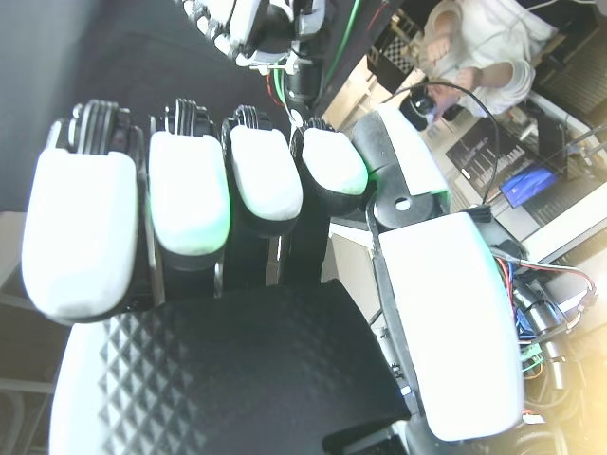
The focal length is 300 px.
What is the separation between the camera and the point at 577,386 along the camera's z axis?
0.823 ft

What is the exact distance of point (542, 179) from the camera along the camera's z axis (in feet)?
4.894

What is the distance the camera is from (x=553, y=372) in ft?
0.859

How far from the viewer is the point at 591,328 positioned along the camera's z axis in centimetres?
32.8

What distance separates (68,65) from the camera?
0.487 m

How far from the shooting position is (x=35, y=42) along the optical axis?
440mm

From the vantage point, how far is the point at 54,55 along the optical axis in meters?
0.464

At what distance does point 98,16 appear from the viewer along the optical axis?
1.486 feet

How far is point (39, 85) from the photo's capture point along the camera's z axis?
19.32 inches
